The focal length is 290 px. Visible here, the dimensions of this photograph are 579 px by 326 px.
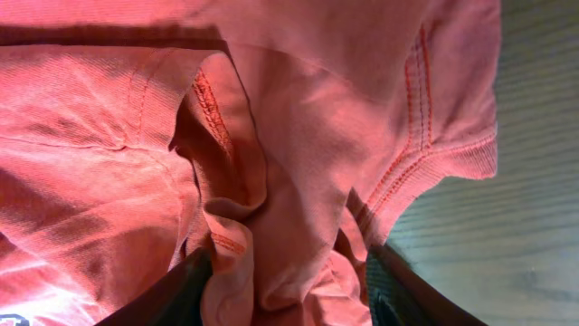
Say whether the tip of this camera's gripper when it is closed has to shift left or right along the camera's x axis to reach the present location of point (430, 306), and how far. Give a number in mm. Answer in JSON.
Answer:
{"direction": "right", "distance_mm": 29}

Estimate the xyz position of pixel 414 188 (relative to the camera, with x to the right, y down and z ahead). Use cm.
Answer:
(5.9, 1.2, 13.4)

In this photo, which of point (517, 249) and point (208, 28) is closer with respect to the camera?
point (208, 28)

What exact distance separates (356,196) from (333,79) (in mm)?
63

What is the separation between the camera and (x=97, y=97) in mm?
101

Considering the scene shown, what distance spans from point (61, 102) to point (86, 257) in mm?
78

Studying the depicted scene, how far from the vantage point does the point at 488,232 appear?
15.3 centimetres

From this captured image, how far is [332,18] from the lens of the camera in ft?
0.308

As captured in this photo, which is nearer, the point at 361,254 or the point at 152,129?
the point at 152,129

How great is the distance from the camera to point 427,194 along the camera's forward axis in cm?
14.2

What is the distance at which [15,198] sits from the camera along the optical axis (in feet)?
0.418

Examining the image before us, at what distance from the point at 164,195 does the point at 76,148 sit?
0.038 metres

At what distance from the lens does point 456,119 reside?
0.110 metres

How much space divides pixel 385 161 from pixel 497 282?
0.401ft

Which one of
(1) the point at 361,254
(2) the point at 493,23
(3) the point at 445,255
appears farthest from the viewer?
(3) the point at 445,255

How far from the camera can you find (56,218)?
0.133 metres

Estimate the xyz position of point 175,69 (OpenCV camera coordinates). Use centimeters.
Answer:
(-3.7, -3.0, 9.7)

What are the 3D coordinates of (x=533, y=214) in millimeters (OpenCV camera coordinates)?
(122, 26, 144)

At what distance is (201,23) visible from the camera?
103 mm

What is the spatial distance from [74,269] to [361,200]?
0.142m

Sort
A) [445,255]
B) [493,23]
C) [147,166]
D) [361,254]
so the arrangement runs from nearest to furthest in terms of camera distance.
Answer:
[493,23] < [147,166] < [361,254] < [445,255]

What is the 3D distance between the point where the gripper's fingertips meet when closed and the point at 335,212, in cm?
2.9

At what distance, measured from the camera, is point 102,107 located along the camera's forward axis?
0.103 m

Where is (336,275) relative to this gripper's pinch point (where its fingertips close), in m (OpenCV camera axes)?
(0.025, 0.023, 0.053)

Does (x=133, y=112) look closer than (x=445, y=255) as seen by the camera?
Yes

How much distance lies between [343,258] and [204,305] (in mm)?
76

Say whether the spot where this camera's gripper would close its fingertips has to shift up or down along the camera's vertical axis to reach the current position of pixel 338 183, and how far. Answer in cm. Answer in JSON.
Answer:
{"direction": "up", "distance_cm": 2.7}
